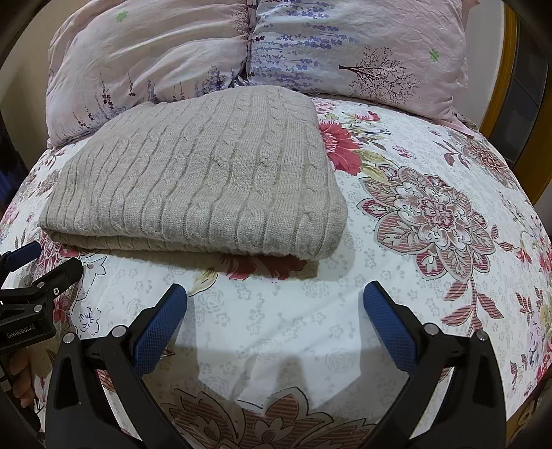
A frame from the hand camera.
Input: Guess how far the spot at (176,167) is from the lens. Give it in centimeters.
Output: 11.4 cm
Input: Guess how far the spot at (361,320) is from the lens. Give it in centimeters.
Output: 9.7 cm
Input: Guess how far the spot at (252,393) is from the lens. Give it in centimeters.
Output: 7.5 cm
Input: Guess how far the spot at (297,297) is from the lens. Give it in centimeters.
Output: 10.8 cm
Input: Guess how far the spot at (149,132) is from the lens. Give it in centimeters.
Output: 13.0 cm
Input: Guess how far the spot at (293,108) is from the lens. Give it in centimeters.
Output: 16.1 cm
